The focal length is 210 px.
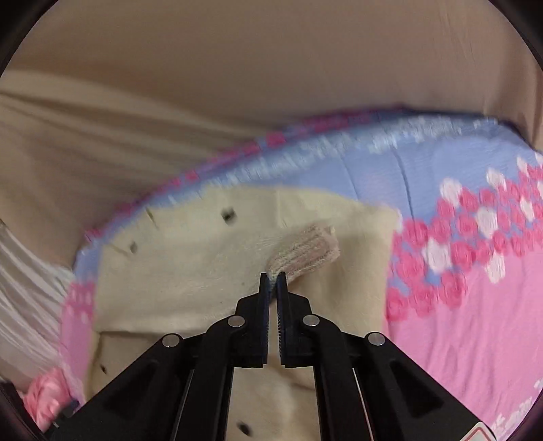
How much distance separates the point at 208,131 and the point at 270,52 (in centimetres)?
17.7

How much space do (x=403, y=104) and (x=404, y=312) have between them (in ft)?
1.029

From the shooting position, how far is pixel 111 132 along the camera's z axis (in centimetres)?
25.6

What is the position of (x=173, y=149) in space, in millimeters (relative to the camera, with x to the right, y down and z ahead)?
(-181, -146, 337)

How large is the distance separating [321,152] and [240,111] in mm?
138

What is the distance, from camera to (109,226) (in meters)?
0.523

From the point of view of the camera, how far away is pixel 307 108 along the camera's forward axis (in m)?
0.281

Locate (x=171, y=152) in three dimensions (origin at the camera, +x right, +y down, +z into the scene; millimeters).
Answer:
(-190, -142, 343)

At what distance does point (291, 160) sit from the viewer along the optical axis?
31.6 centimetres

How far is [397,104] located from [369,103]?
0.176 feet

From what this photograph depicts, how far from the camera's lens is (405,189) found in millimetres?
211

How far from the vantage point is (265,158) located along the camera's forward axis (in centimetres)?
34.5

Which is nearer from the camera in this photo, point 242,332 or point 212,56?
point 242,332

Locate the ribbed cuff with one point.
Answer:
(305,251)

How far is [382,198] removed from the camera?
220mm

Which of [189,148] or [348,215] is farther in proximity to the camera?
[189,148]

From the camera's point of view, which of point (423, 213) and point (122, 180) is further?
point (122, 180)

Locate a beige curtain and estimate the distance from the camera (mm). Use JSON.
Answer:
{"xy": [272, 68], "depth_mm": 194}

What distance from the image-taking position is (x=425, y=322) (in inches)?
5.62
